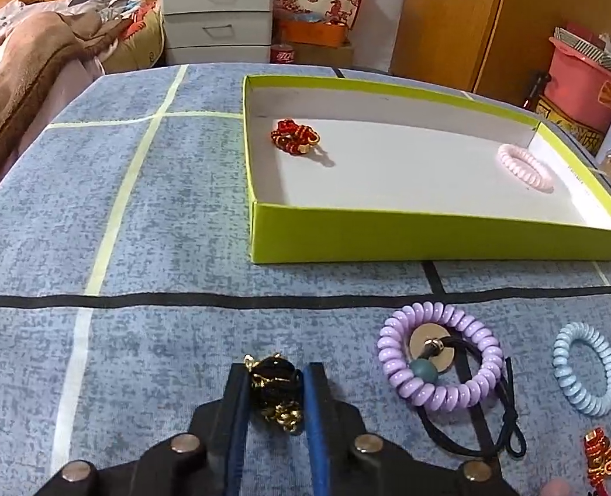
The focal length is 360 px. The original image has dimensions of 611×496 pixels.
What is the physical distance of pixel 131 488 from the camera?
0.053 metres

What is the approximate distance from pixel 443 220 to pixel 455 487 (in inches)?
4.39

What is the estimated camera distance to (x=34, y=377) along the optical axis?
4.00 inches

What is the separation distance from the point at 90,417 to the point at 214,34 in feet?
4.274

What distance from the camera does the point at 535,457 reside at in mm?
107

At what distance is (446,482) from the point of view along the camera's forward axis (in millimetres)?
64

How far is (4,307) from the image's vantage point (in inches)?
4.67

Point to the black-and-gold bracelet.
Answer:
(276, 394)

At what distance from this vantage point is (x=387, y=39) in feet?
5.114

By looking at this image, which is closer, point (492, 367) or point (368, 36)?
point (492, 367)

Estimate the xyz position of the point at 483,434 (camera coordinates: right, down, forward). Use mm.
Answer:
(71, 70, 113)

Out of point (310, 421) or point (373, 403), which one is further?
point (373, 403)

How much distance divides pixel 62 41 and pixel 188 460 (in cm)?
80.0

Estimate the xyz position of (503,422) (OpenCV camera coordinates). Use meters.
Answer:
(0.082, 0.068, 0.118)

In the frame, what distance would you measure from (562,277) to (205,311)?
0.672ft

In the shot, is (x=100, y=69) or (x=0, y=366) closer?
(x=0, y=366)

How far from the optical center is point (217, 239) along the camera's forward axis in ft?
0.540

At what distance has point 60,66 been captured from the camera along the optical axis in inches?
19.37
